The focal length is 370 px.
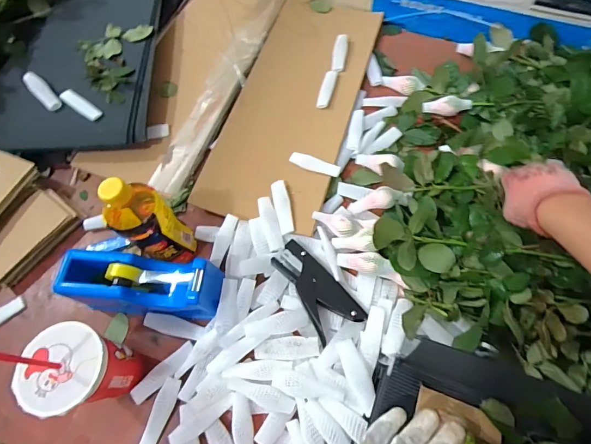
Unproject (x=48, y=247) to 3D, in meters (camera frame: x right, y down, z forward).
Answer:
(-0.396, 0.040, 0.613)

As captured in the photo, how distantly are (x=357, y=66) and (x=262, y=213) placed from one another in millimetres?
366

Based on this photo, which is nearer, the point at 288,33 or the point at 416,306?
the point at 416,306

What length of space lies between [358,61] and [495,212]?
412 mm

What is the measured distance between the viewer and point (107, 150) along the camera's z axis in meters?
0.678

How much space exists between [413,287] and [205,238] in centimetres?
32.0

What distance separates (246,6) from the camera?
0.821 meters

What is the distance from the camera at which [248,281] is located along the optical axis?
0.540 metres

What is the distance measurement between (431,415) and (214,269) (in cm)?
33.5

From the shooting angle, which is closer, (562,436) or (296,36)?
(562,436)

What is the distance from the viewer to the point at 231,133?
65.0 centimetres

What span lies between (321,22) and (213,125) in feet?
1.123

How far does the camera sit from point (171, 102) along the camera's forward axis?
28.54 inches

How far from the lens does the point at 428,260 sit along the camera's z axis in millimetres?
480

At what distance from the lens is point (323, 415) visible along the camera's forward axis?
0.463 m

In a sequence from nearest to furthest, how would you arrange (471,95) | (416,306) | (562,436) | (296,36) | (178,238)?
(562,436) → (416,306) → (178,238) → (471,95) → (296,36)

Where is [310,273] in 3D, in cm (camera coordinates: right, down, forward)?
(2.2, 7.2, 53.4)

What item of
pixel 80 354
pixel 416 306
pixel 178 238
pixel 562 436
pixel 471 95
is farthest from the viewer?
pixel 471 95

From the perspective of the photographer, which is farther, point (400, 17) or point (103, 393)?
point (400, 17)

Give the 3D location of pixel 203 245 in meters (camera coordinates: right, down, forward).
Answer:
(-0.146, 0.036, 0.600)

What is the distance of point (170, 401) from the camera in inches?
19.89

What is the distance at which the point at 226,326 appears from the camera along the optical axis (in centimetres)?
50.8

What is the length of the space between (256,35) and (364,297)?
567mm
